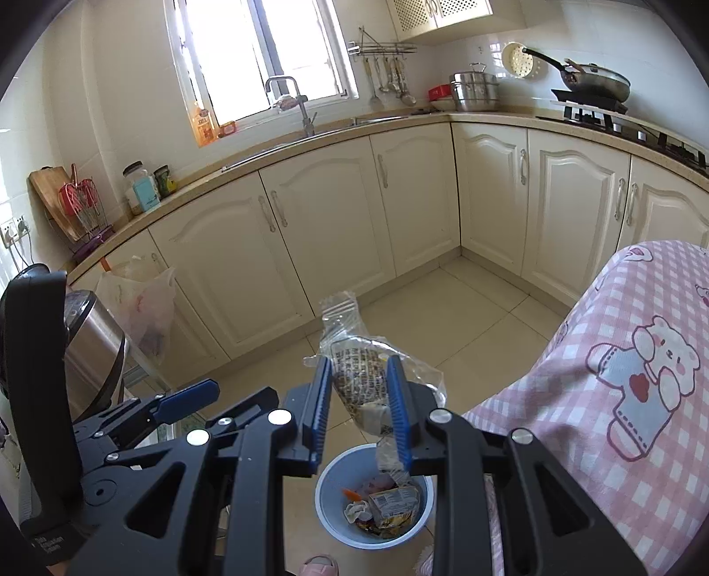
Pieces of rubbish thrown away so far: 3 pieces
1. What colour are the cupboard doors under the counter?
Cream
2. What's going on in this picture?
A black and blue gripper is holding a clear plastic bag above a small bucket of rubbish on a kitchen floor.
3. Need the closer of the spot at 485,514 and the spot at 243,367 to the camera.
the spot at 485,514
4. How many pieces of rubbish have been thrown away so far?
3 pieces
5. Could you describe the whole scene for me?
This is a kitchen with cream cupboards, a wooden-edged counter running around the corner, and a bright window above the sink. A pan sits on the stove at the right, utensils hang on the wall, and a pink checked cloth with cartoon animals covers something in the foreground. In front, a gripper holds a clear bag over a light blue bucket with rubbish in it.
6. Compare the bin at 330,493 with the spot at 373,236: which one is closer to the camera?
the bin at 330,493
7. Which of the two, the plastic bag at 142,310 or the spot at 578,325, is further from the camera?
the plastic bag at 142,310
